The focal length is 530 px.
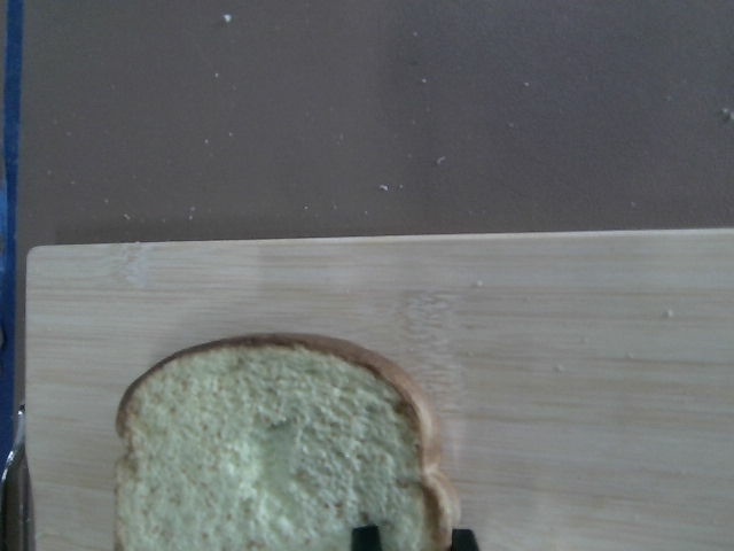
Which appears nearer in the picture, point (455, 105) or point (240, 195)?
point (455, 105)

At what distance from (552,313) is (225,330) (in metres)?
0.11

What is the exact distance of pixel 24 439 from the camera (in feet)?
0.71

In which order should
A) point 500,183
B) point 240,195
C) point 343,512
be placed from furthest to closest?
point 240,195 → point 500,183 → point 343,512

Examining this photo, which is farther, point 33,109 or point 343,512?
point 33,109

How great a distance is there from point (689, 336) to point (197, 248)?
0.525 feet

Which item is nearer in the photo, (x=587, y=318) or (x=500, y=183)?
(x=587, y=318)

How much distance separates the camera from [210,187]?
0.682 feet

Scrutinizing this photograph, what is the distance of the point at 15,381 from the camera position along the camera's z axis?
0.23 metres

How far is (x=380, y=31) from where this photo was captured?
18.9cm

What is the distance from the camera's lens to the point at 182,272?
0.19 metres

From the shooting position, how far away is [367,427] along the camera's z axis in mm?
153

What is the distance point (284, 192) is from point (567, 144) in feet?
0.33

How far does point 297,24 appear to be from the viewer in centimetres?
19.9

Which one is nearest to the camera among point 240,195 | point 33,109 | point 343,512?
point 343,512

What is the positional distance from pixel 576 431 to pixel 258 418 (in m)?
0.10

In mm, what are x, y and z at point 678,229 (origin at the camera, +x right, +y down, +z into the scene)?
(94, -14, 161)

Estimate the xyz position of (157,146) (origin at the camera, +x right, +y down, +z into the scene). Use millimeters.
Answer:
(-86, -52, 215)

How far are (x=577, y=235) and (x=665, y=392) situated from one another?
0.164 feet

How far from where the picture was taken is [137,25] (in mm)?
219

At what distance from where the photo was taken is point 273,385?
0.16 m

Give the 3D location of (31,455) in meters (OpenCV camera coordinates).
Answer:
(-0.135, 0.073, 0.211)

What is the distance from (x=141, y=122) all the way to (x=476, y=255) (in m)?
0.15
